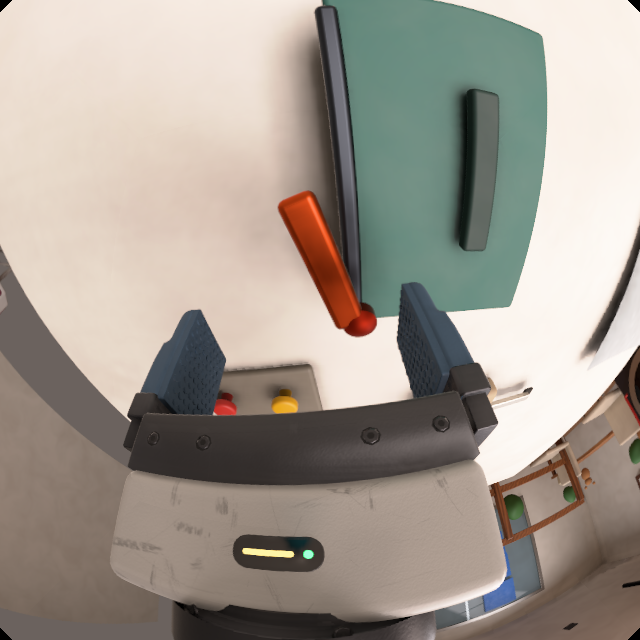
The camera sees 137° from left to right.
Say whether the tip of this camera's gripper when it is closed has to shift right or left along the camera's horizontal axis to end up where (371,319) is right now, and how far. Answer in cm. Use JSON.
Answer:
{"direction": "right", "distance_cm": 3.7}

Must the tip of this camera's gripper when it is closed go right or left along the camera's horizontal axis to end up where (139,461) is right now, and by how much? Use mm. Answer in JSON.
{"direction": "left", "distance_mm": 43}

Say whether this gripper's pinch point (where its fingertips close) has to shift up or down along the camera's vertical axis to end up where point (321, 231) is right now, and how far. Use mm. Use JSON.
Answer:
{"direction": "up", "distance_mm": 42}

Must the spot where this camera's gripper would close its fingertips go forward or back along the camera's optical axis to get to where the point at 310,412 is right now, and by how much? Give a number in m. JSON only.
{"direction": "back", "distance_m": 0.065}

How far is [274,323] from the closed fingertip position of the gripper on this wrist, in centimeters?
14.2

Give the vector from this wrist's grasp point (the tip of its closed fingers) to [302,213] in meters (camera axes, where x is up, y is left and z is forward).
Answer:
(0.049, -0.001, -0.023)

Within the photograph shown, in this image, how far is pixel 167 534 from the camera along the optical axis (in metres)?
0.041

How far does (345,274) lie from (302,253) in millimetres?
24

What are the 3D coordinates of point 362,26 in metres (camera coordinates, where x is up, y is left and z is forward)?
(0.148, -0.021, 0.075)

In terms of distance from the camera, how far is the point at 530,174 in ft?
0.386

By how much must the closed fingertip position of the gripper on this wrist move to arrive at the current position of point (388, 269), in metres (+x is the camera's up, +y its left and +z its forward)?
(0.036, -0.054, 0.040)

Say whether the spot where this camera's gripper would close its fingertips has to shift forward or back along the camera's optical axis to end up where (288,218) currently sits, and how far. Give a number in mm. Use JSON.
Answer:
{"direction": "back", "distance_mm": 21}

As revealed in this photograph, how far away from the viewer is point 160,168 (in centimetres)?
16.2

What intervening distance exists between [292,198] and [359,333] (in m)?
0.083

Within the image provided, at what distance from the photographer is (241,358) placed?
0.985 ft

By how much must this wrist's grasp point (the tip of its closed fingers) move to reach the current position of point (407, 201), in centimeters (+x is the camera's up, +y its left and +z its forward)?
(7.2, -6.0, 0.9)

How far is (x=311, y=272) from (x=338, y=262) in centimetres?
1.4

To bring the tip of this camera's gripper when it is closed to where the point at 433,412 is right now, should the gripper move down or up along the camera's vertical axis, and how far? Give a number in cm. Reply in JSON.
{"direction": "down", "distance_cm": 2.0}

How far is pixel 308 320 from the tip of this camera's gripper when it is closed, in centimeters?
13.6

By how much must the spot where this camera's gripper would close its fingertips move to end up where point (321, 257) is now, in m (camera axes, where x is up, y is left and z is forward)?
(0.032, -0.009, -0.009)
